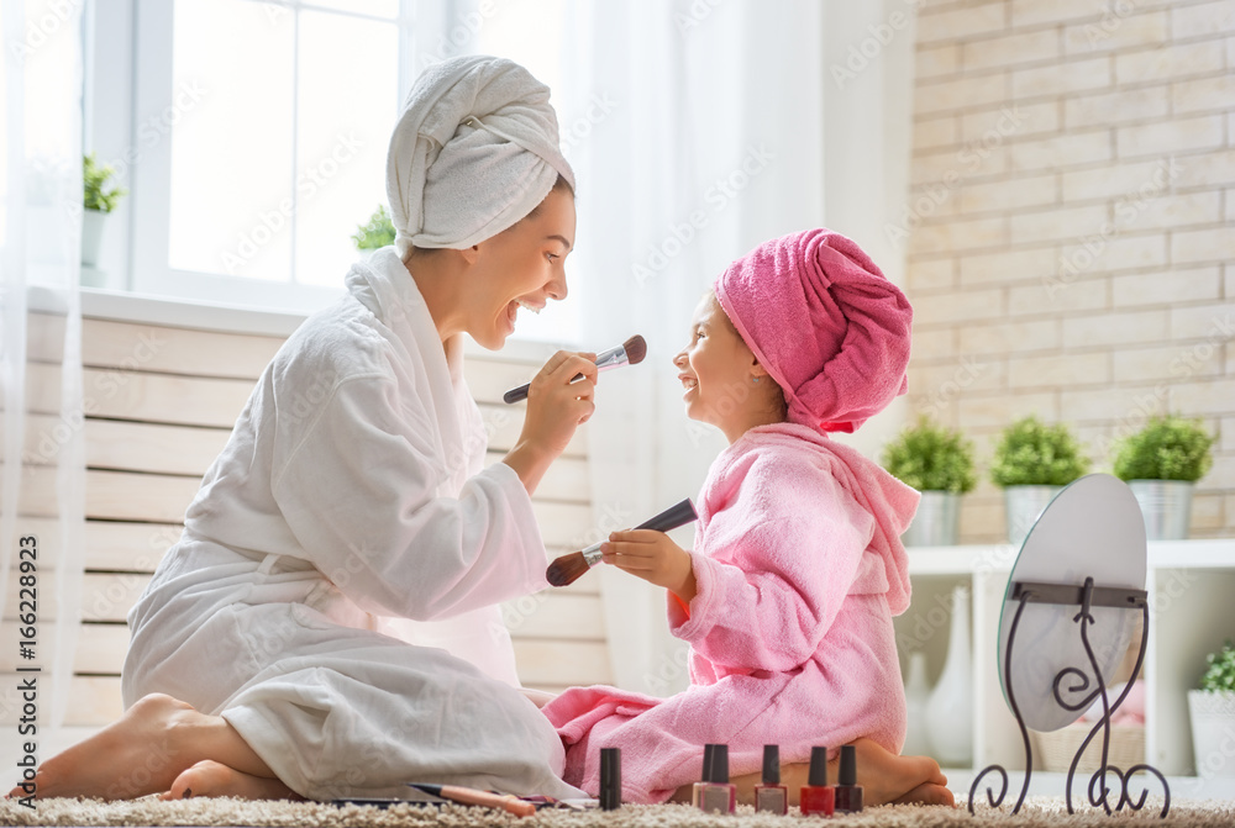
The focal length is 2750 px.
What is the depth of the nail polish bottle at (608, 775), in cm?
284.8
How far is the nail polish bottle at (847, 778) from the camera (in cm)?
291.0
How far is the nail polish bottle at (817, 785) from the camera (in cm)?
287.6
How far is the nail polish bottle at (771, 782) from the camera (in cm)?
286.5
